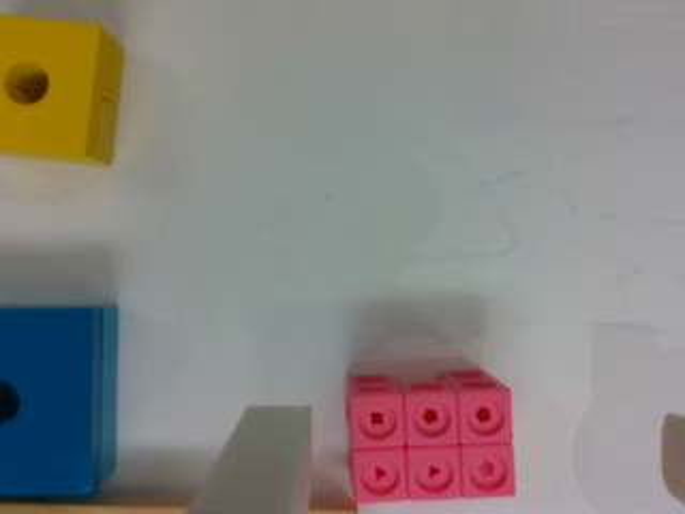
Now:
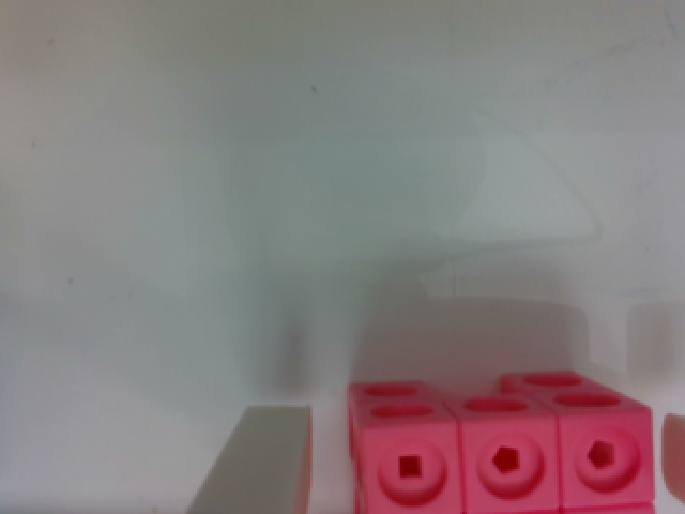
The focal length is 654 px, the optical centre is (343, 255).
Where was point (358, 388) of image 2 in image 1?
[351, 377]
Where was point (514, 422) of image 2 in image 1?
[434, 395]
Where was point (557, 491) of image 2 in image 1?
[457, 434]
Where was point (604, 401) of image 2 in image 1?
[487, 385]
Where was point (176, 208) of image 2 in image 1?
[244, 266]
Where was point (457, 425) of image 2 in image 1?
[402, 396]
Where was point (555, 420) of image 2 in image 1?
[456, 394]
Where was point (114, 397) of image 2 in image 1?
[204, 379]
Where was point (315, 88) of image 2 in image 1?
[328, 195]
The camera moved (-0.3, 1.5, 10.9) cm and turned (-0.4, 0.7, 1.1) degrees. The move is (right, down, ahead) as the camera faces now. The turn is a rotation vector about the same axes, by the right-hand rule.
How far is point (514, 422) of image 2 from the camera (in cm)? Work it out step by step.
In image 1: (434, 395)
Lens distortion: small
With the camera's turn undone = (434, 395) rotated by (0.4, -0.7, -1.1) degrees = (428, 388)
Disparity in x = 428 - 514 = -86 px
Pixels from centre = 428 - 343 = 85 px
Depth = (focal length · move right - pixels from centre · move ahead) / disparity = (654 · (-0.3) - 85 · 10.9) / (-86) = (-196.2 - 926.5) / (-86) = -1122.7 / (-86) = 13.1 cm
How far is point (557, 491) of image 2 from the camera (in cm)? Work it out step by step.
In image 1: (457, 434)
Lens distortion: small
With the camera's turn undone = (457, 434) rotated by (0.4, -0.7, -1.1) degrees = (452, 427)
Disparity in x = 452 - 557 = -105 px
Pixels from centre = 452 - 343 = 109 px
Depth = (focal length · move right - pixels from centre · move ahead) / disparity = (654 · (-0.3) - 109 · 10.9) / (-105) = (-196.2 - 1188.1) / (-105) = -1384.3 / (-105) = 13.2 cm
